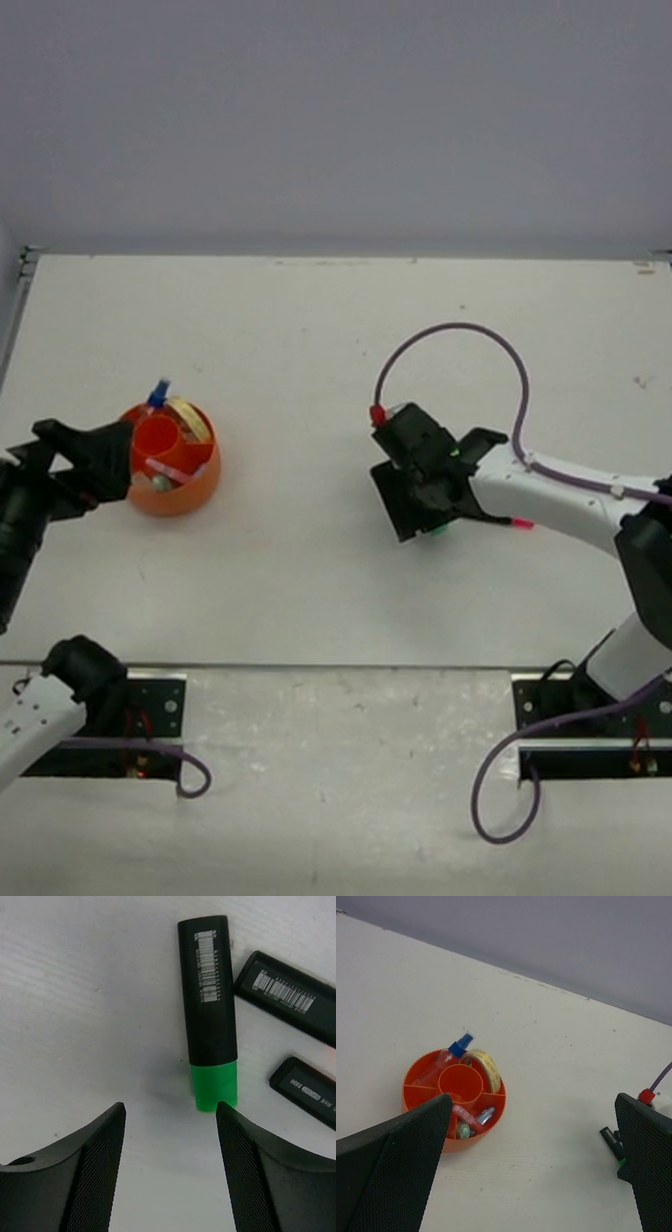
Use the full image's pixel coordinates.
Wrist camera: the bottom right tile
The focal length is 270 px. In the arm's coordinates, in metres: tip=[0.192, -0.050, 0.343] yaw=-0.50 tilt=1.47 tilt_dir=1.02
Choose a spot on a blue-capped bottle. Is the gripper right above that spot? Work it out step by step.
Blue-capped bottle: pixel (459, 1047)
Where the gripper would land: (442, 1205)
Error right in the picture ~ -0.031 m (measured parallel to the ground, though from here the point appears right of the landing spot)
Error up in the picture ~ 0.197 m
Picture right, in the arm's axes = (cos(yaw), sin(yaw)) = (cos(-0.50), sin(-0.50)) = (0.878, -0.479)
Picture up, in the arm's axes = (-sin(yaw), cos(yaw)) = (0.479, 0.878)
Move = error right * picture right + error up * picture up = -0.031 * (0.878, -0.479) + 0.197 * (0.479, 0.878) = (0.067, 0.188) m
Goal = tip + move = (0.192, -0.050) + (0.067, 0.188) = (0.259, 0.138) m
Distance to move = sqrt(0.067**2 + 0.188**2) = 0.200 m
Lined up (within 0.02 m)? 0.200 >= 0.02, so no
